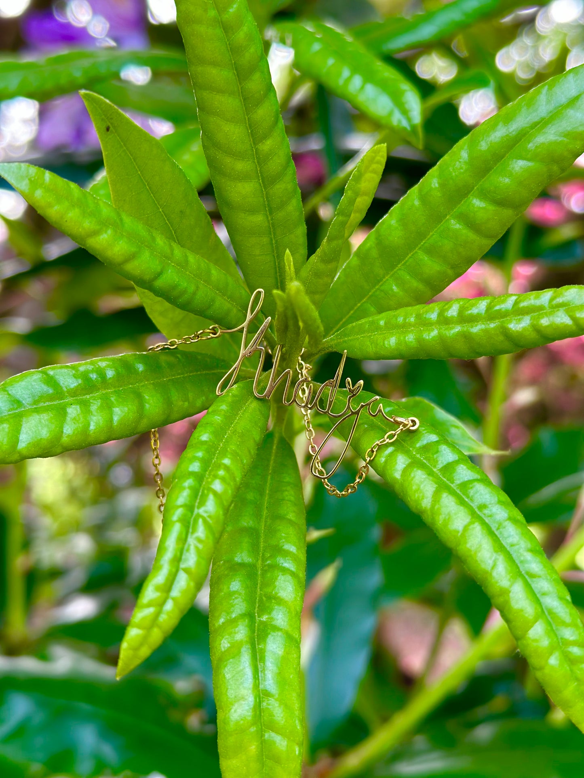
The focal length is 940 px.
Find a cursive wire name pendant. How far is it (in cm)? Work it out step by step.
Position in the image: (293, 399)
Opposite edges: (157, 343), (391, 441)
Size in the image = sqrt((391 - 157)^2 + (441 - 343)^2) = 254 px
Actual size: about 5.0 cm
Distance from the camera = focal length * actual size / size in the image = 940 * 5.0 / 254 = 18.5 cm
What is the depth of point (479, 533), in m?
0.158
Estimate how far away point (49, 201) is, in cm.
15.6
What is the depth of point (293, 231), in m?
0.186
